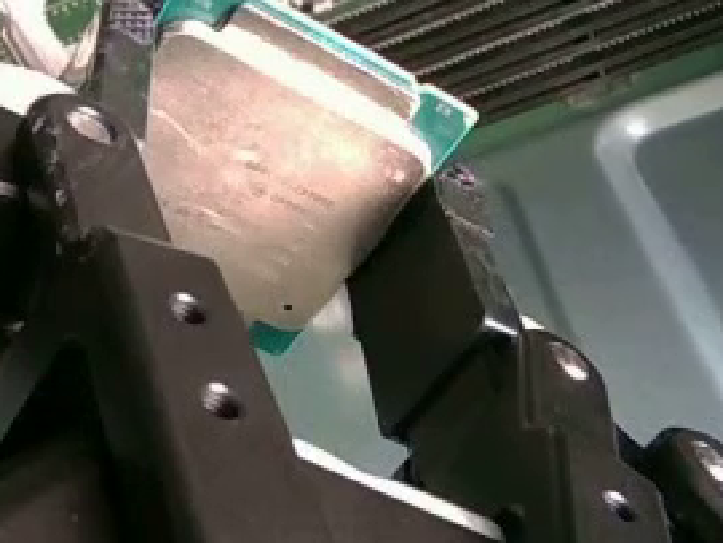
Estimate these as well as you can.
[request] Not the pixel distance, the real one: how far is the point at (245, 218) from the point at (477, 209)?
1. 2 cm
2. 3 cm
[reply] 2
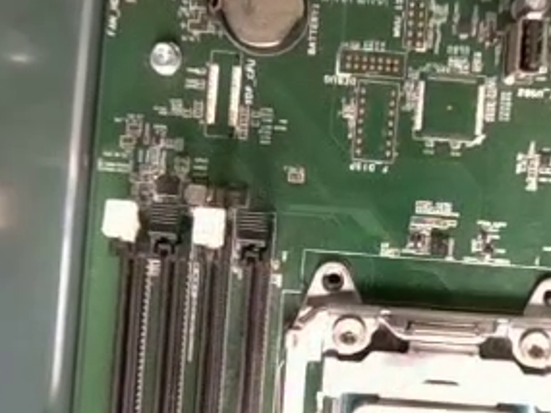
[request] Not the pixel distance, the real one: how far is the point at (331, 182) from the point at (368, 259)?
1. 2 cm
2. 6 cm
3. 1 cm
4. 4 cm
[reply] 1
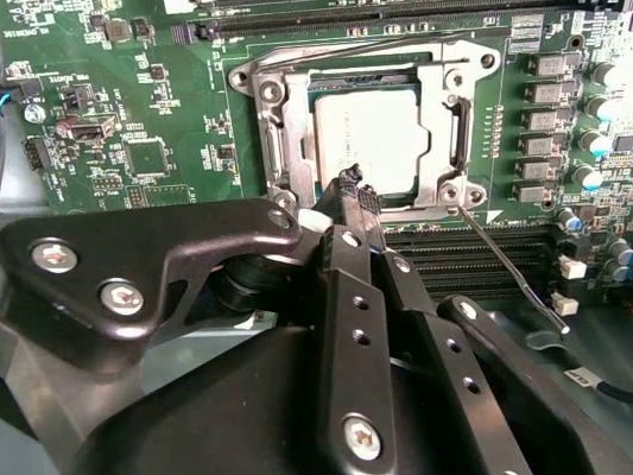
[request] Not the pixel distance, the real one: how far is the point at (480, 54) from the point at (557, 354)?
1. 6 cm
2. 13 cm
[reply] 2
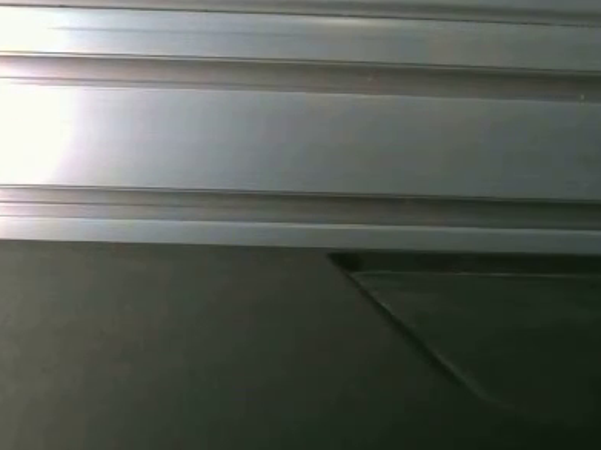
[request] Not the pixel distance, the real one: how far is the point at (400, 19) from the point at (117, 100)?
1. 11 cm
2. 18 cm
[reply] 1
